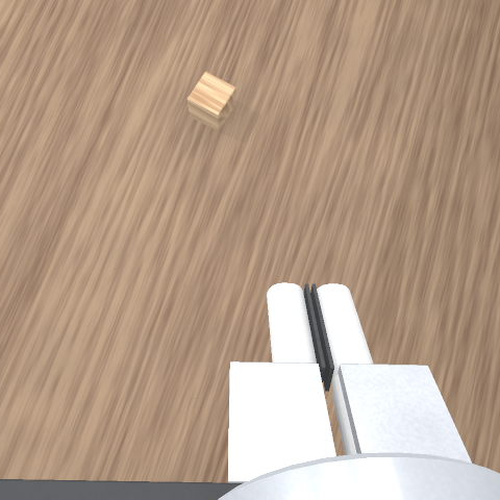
<question>would 62 centimetres of forward travel leave the gripper short of the block
(yes/no)</question>
<answer>No</answer>
<question>Current distance from fingertips to the surface at (380, 118)?</question>
<answer>30.7 centimetres</answer>
<question>For the block, what's the left/right correction for the gripper?</question>
<answer>Left 4.3 centimetres</answer>
<question>Give me the side offset to the surface at (210, 420), measured from the fingertips.</question>
<answer>Left 4.1 centimetres</answer>
<question>With respect to the gripper, is the surface at (410, 294) located on the left or on the right?</question>
<answer>Right</answer>
<question>Distance from the jaw tips to the surface at (410, 294) along the approach axis?</question>
<answer>16.9 centimetres</answer>
<question>Distance from the jaw tips to the surface at (210, 420) along the approach axis?</question>
<answer>9.2 centimetres</answer>
